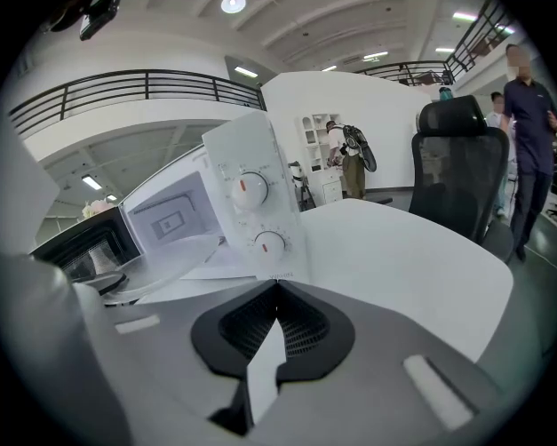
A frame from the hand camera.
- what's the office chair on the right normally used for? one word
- sitting
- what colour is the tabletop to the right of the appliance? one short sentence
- The tabletop is white.
- Check if the control dials at 252,188 is closer to camera than the spot at pixel 203,103. (yes/no)
- Yes
- Depth ordering question: the spot at pixel 185,144 in front of the spot at pixel 375,129 relative to the camera? (yes/no)
- No
- How much more distant from the viewpoint is the spot at pixel 335,179 than the spot at pixel 200,148?
- 1.83 metres
- does the camera sit more than 4.8 metres from the spot at pixel 331,199
(yes/no)
- No
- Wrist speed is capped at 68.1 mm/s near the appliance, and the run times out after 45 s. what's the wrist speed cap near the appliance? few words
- 68.1 mm/s
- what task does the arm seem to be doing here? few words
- using a microwave
